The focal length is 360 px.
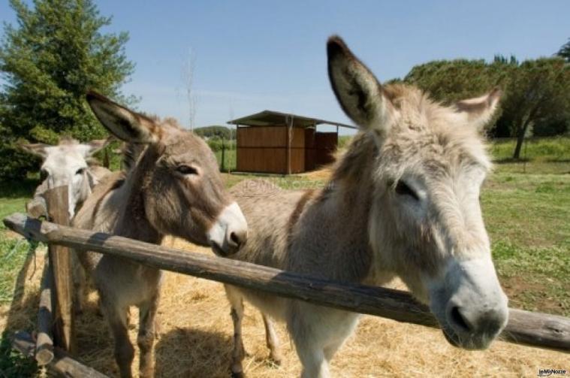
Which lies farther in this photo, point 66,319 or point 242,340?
point 242,340

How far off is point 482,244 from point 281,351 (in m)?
3.30

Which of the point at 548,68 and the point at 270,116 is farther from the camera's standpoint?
the point at 548,68

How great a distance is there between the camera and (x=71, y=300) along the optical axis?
3418 mm

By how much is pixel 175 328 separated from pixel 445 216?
4.26 meters

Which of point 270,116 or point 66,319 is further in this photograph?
point 270,116

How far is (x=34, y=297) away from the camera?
5.30 m

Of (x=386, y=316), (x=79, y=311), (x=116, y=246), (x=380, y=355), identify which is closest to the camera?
(x=386, y=316)

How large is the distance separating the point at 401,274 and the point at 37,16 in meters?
20.9

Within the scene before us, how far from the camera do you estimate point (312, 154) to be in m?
25.0

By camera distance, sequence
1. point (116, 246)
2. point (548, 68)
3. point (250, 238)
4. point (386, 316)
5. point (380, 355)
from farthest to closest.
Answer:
point (548, 68) > point (380, 355) > point (250, 238) > point (116, 246) > point (386, 316)

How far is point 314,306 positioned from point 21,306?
485cm

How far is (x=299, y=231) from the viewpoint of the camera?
8.52 ft

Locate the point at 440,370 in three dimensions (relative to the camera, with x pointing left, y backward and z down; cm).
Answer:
(-161, -369, 188)

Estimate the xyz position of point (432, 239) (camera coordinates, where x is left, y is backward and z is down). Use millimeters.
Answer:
(-609, -1465, 207)

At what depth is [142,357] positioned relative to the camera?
3160 mm

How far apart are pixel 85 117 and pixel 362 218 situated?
17.8 meters

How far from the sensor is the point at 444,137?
64.2 inches

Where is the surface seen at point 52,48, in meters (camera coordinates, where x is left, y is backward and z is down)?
(10.82, -16.59, -6.55)

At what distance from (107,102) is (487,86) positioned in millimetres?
34511

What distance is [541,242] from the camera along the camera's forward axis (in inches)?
299

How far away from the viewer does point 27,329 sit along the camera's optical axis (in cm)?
445

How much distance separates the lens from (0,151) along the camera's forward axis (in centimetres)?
1681
